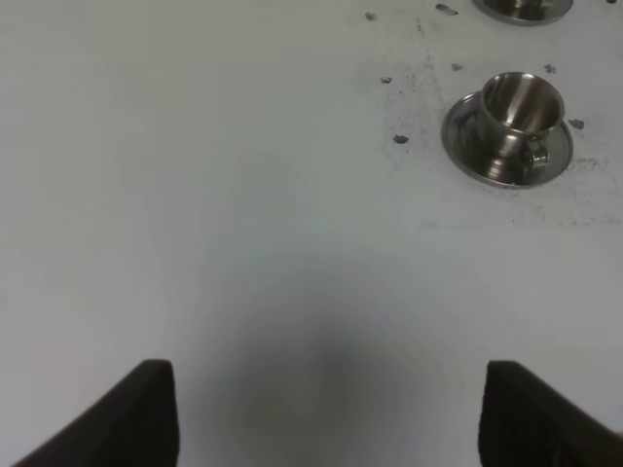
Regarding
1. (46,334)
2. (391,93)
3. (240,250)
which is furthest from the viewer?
(391,93)

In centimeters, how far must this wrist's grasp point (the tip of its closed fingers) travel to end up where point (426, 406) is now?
23.3

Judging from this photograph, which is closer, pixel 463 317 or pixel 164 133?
pixel 463 317

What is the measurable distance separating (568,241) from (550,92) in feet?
0.345

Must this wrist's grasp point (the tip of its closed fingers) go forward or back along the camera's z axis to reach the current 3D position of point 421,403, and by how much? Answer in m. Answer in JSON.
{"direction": "forward", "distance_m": 0.216}

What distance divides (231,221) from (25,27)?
0.814 ft

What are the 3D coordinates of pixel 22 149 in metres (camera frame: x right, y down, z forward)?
(-0.203, -0.061, 0.412)

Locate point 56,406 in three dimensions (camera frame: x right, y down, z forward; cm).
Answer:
(-14.2, 9.3, 32.7)

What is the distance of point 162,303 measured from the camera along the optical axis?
1.185 feet

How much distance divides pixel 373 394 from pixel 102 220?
0.206 metres

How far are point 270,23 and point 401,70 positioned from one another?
11.7 cm

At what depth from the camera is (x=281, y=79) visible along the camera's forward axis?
463 mm

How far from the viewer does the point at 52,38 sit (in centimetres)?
47.0

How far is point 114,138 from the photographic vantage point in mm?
422

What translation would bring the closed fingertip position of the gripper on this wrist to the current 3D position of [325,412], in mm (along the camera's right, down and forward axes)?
(2, 68, 211)

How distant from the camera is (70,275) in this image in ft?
1.202

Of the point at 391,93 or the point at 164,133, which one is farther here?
the point at 391,93

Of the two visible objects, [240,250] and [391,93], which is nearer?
[240,250]

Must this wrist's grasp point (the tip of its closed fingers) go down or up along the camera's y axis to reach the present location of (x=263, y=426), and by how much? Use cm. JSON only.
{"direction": "down", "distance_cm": 7.5}

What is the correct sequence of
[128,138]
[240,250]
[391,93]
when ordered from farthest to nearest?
[391,93] > [128,138] > [240,250]

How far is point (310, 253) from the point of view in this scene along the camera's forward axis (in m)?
0.385

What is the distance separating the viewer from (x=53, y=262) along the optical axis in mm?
371

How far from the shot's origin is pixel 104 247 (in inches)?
14.87

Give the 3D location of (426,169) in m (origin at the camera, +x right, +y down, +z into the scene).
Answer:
(0.079, -0.049, 0.426)

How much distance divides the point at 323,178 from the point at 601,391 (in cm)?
21.9

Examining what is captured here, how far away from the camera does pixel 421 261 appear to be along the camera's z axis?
15.27 inches

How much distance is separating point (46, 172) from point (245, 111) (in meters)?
0.145
